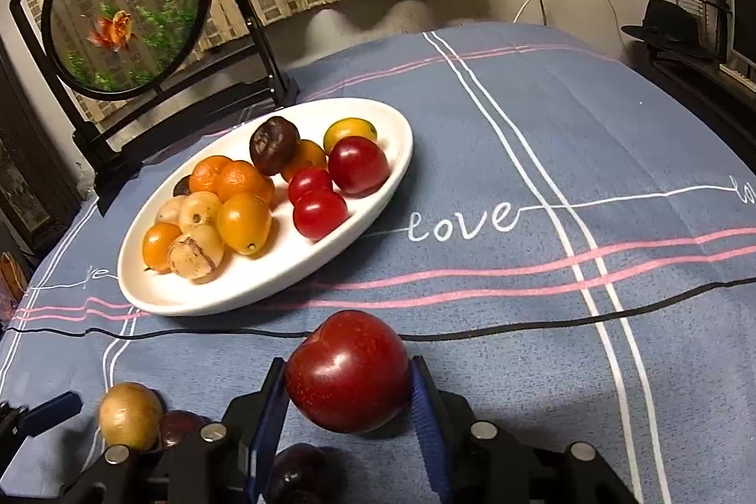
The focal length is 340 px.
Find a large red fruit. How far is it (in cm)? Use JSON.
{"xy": [348, 372], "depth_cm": 10.4}
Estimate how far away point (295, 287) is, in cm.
19.8
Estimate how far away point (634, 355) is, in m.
0.107
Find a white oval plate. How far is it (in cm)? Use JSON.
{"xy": [221, 300], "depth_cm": 16.3}
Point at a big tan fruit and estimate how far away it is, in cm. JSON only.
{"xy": [129, 414], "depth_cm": 15.0}
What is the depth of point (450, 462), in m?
0.070
